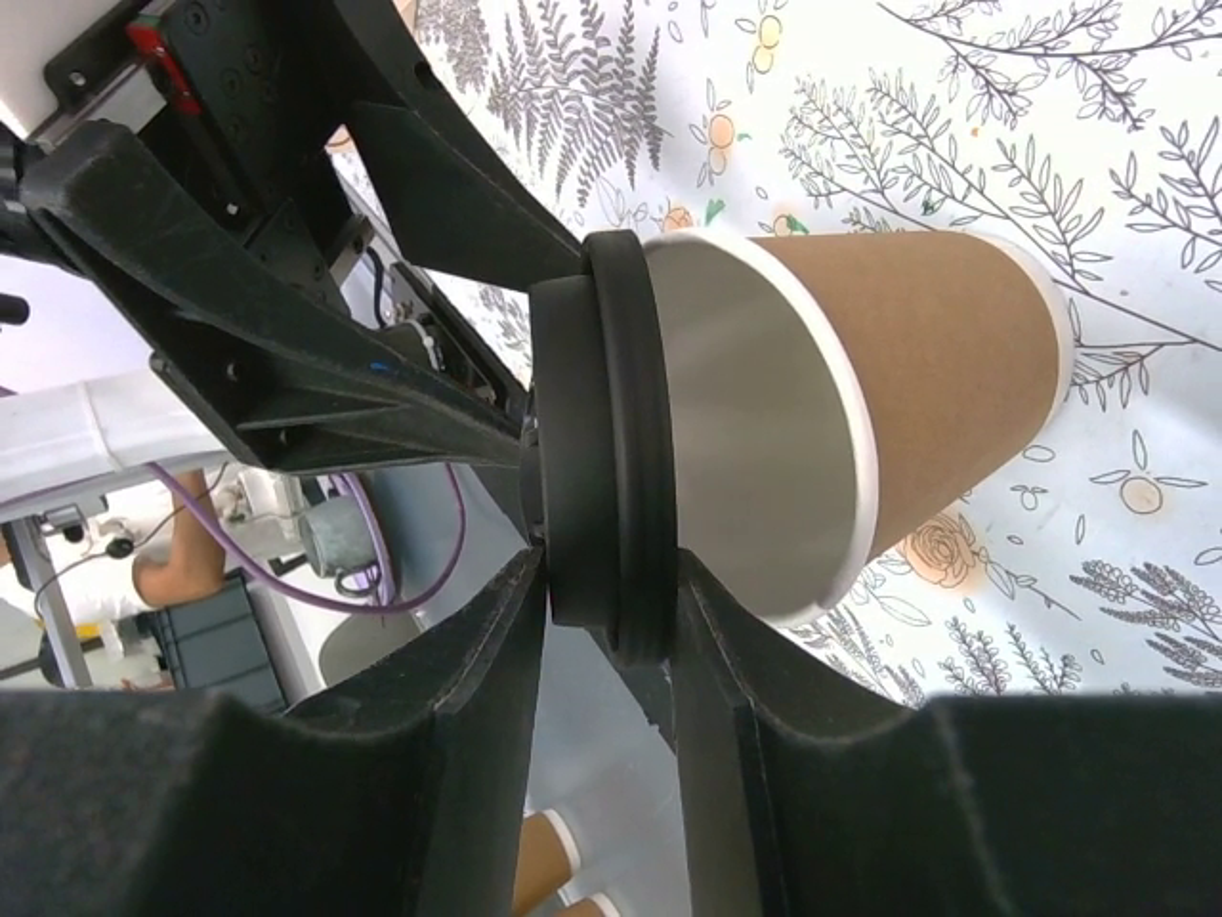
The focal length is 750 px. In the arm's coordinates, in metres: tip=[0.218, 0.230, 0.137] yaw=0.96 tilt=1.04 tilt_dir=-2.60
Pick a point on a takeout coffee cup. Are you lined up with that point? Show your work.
Takeout coffee cup: pixel (854, 377)
Where the gripper would land, going straight down: (808, 486)
Error right in the picture ≈ 0.021 m
Error up in the picture ≈ 0.039 m
Picture right, in the arm's axes = (cos(yaw), sin(yaw)) = (cos(0.96), sin(0.96)) = (0.574, 0.819)
Picture up, in the arm's axes = (-sin(yaw), cos(yaw)) = (-0.819, 0.574)
Move = error right × picture right + error up × picture up = 0.021 × (0.574, 0.819) + 0.039 × (-0.819, 0.574) = (-0.020, 0.040) m
Target = tip + move = (0.218, 0.230) + (-0.020, 0.040) = (0.198, 0.270) m
Length of the move = √((-0.020)² + 0.040²) = 0.045 m
Lined up (within 0.02 m)? 0.045 ≥ 0.02, so no
